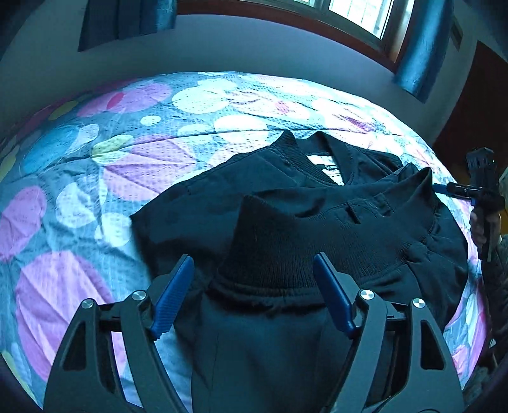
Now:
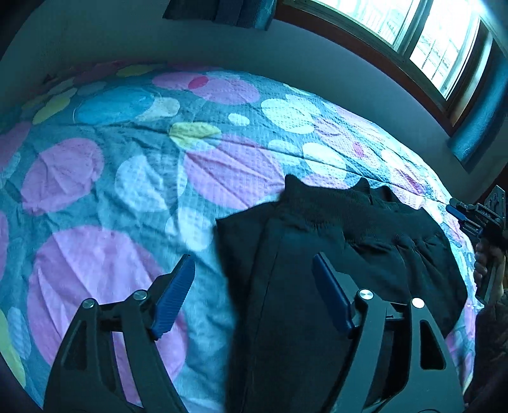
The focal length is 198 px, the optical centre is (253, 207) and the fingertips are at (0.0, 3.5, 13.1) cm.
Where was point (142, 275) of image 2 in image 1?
[85, 280]
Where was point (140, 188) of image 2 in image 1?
[74, 209]
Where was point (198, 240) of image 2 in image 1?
[120, 236]
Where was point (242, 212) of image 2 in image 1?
[153, 200]
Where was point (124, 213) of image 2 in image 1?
[65, 233]
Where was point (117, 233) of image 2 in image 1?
[63, 252]
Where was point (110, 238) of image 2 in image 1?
[58, 258]
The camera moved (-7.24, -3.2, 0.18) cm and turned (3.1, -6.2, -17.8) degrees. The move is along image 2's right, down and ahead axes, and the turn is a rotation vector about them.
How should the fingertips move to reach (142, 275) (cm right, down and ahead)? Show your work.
Same point in image 1: (85, 280)
Lens distortion: too large to triangulate
Depth ≈ 14.4 cm
Right of the camera ≈ -9.5 cm
Down from the camera ≈ 5.9 cm
From the fingertips = (right, down, depth) - fingertips = (-9.5, 5.9, 14.4) - (0.0, 3.5, 13.1) = (-9.5, 2.4, 1.3) cm
Between the fingers? no
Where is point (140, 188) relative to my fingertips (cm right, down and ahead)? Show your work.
Same point in image 1: (74, 209)
Lens distortion: too large to triangulate
Depth ≈ 19.1 cm
Right of the camera ≈ -12.4 cm
Down from the camera ≈ -2.1 cm
From the fingertips = (right, down, depth) - fingertips = (-12.4, -2.1, 19.1) - (0.0, 3.5, 13.1) = (-12.4, -5.6, 6.0) cm
Between the fingers? no
